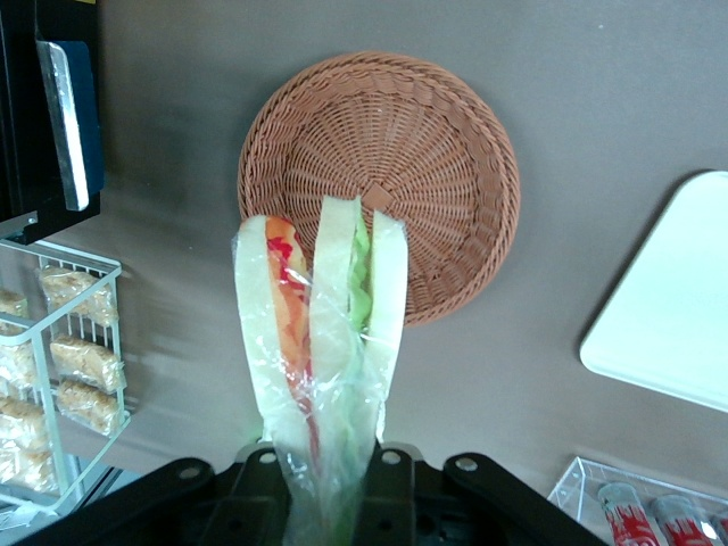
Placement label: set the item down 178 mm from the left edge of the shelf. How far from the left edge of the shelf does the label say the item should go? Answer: 178 mm
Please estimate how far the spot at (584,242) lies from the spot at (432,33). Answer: 27.5 cm or so.
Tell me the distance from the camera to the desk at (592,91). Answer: Roughly 42.2 cm from the viewpoint.
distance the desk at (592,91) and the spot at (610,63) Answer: Roughly 2.7 cm.
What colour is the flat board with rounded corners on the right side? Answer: White
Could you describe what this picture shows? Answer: A gripper holds plastic-wrapped sandwiches over a grey surface with a round wicker basket, a white board, a wire rack of wrapped food and some cans in a clear bin.
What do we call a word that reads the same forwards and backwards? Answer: It is called a palindrome.
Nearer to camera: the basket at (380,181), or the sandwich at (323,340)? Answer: The sandwich, I think.
